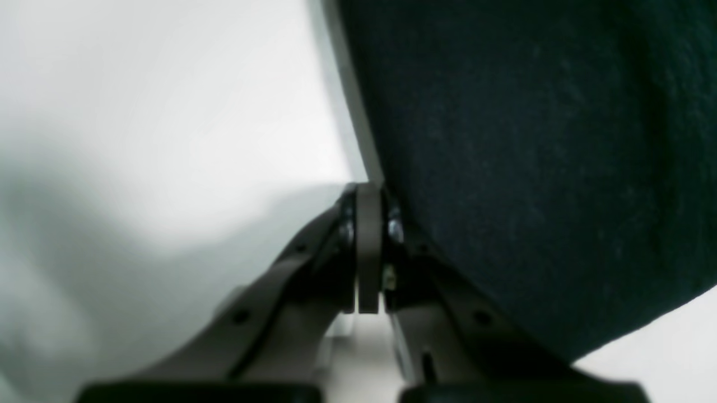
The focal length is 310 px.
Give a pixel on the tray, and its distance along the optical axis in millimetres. not visible
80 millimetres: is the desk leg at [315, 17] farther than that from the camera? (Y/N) desk leg not visible
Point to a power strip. not in view
